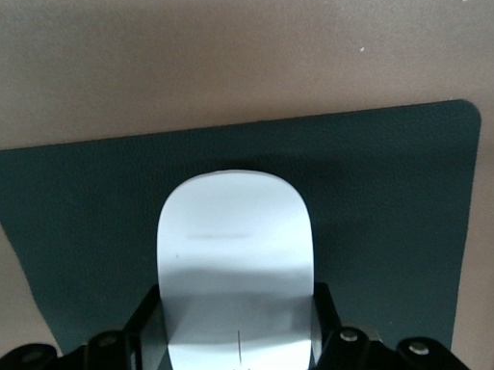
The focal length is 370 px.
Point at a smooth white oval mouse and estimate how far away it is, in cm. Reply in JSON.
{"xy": [234, 253], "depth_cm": 14.3}
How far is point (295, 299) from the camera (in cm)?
14.9
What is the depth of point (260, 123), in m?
0.150
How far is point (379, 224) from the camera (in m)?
0.171
